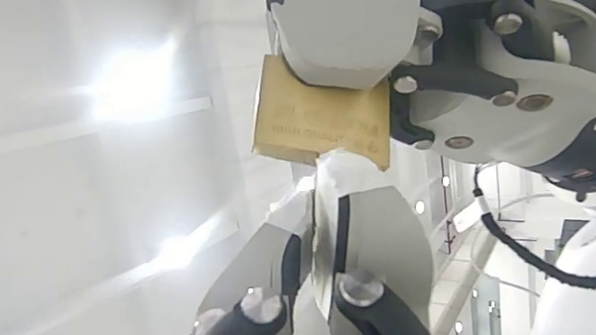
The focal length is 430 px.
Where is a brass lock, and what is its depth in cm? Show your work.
Pixel: (321, 117)
Endpoints: (256, 104), (389, 126)
Size in pixels = √((389 − 256)² + (126 − 104)²) = 135 px
Real size ≈ 4.6 cm
Depth = focal length × real size ÷ size in pixels = 430 × 4.6 ÷ 135 = 14.7 cm
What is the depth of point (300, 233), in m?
0.118
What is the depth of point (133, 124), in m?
3.333
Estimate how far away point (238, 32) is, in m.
3.830
